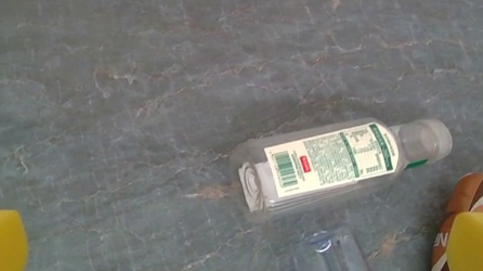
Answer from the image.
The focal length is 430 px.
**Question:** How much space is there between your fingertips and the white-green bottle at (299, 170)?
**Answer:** Something like 22.9 centimeters.

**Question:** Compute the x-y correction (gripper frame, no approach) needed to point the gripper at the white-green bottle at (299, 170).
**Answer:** Shift 4.7 centimeters to the right and 12.9 centimeters down.

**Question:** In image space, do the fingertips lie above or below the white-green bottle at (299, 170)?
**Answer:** In the picture, the fingertips are below the white-green bottle at (299, 170).

